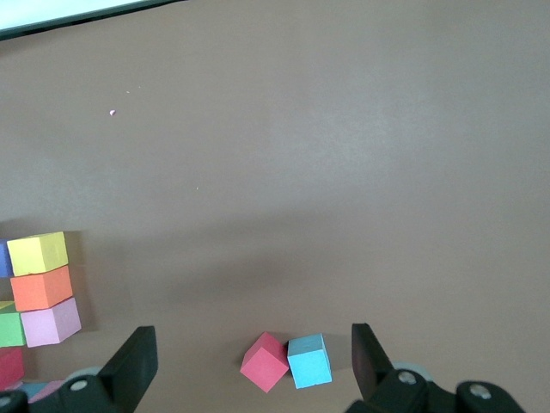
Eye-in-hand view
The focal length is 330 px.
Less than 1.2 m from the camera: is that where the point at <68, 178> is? yes
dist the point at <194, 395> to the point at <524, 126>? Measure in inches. 29.8 in
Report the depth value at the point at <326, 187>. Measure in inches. 22.7 in
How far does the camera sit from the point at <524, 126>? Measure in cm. 54.6 cm
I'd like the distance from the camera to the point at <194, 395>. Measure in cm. 62.8 cm
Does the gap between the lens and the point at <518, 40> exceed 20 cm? yes
